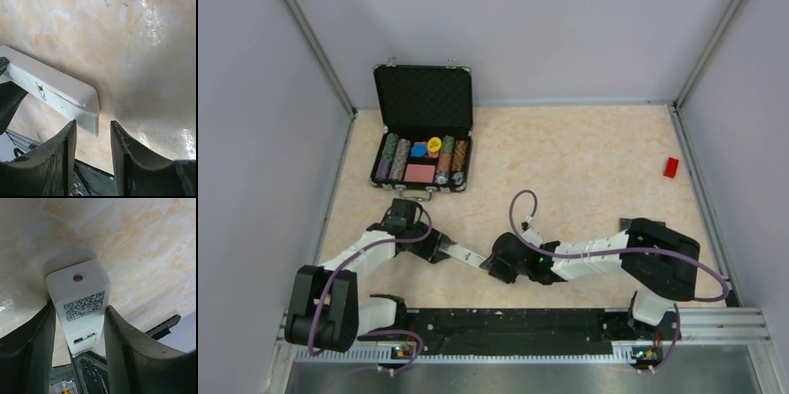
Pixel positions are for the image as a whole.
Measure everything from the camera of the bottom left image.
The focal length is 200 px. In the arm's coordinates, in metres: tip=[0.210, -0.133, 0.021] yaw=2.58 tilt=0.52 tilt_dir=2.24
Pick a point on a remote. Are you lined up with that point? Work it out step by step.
Remote: at (81, 298)
Going straight down, the gripper lands at: (78, 309)
Offset right in the image ≈ -0.003 m
Offset up in the image ≈ 0.036 m
Image right, in the arm's axes = (cos(yaw), sin(yaw)) = (cos(2.58), sin(2.58)) = (-0.846, 0.533)
Image up, in the arm's axes = (-sin(yaw), cos(yaw)) = (-0.533, -0.846)
Move = offset right * image right + offset up * image up = -0.003 * (-0.846, 0.533) + 0.036 * (-0.533, -0.846) = (-0.017, -0.032) m
Goal = tip + move = (0.210, -0.133) + (-0.017, -0.032) = (0.193, -0.165) m
Distance to move = sqrt((-0.017)^2 + (-0.032)^2) = 0.036 m
Lined up (within 0.02 m)? 0.036 >= 0.02, so no
